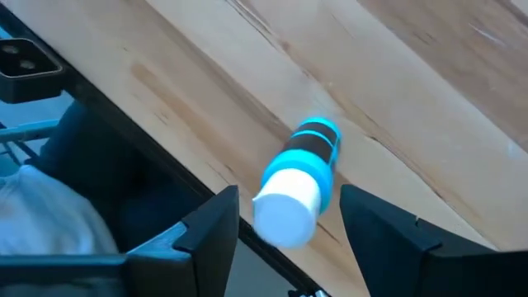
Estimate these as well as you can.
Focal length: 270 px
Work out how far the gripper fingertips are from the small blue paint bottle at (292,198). ~8 mm
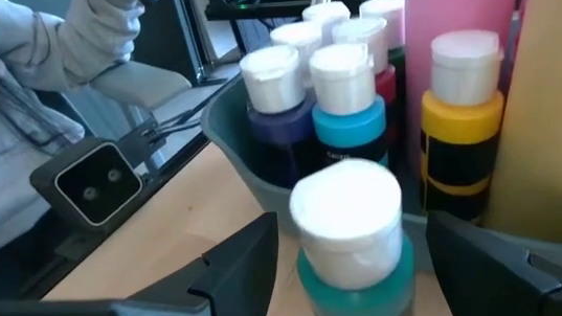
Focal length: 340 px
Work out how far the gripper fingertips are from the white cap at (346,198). ~24 mm
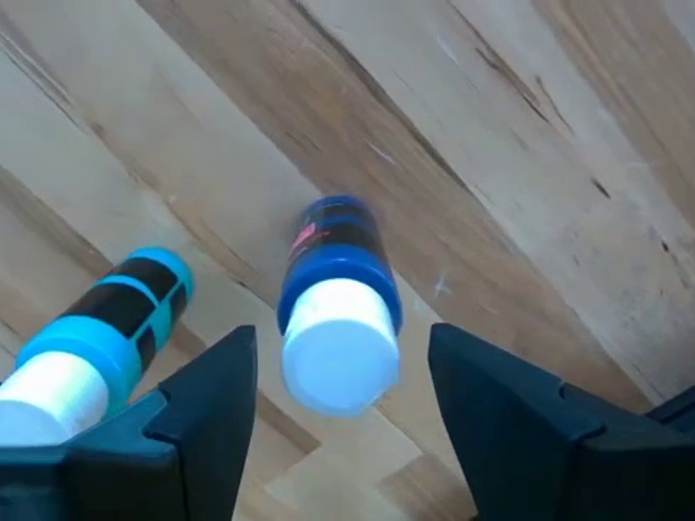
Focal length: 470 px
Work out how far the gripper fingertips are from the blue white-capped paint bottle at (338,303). ~10 mm
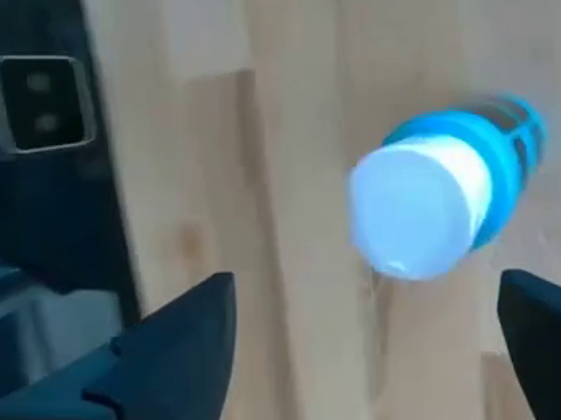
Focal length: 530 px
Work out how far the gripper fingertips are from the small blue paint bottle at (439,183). ~27 mm
